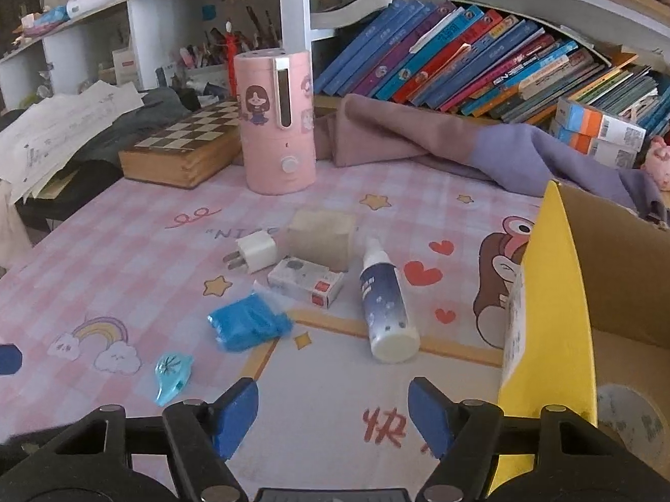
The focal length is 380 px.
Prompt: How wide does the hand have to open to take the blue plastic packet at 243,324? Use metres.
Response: 0.046 meters

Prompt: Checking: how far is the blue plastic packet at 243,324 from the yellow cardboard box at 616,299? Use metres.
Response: 0.301 meters

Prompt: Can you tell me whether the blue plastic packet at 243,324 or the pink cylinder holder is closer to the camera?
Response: the blue plastic packet

